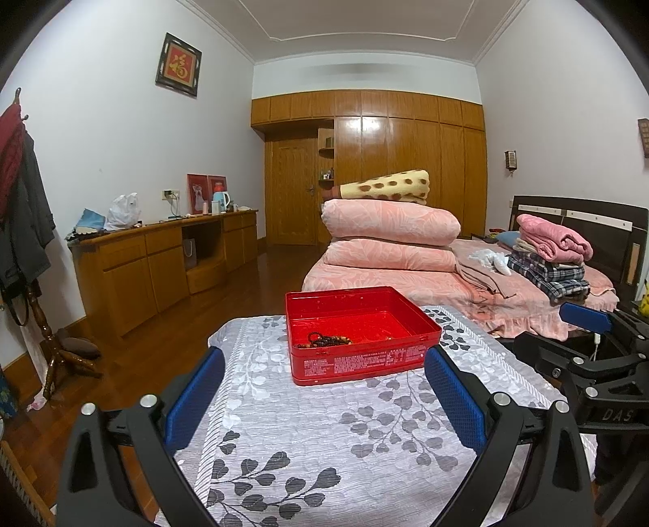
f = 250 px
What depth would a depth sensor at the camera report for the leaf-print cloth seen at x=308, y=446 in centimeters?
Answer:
24 cm
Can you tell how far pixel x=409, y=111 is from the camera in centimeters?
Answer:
284 cm
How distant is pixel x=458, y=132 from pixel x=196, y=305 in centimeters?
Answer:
388 cm
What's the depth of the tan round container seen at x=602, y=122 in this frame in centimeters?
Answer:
I can't find the tan round container in this picture.
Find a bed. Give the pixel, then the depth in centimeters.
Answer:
x=406, y=280, 101 cm
